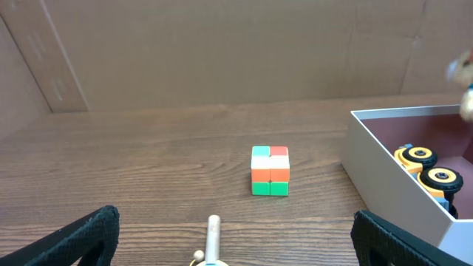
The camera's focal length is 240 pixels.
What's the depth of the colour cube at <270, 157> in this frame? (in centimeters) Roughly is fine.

32 cm

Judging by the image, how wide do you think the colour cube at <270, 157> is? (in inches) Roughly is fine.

2 in

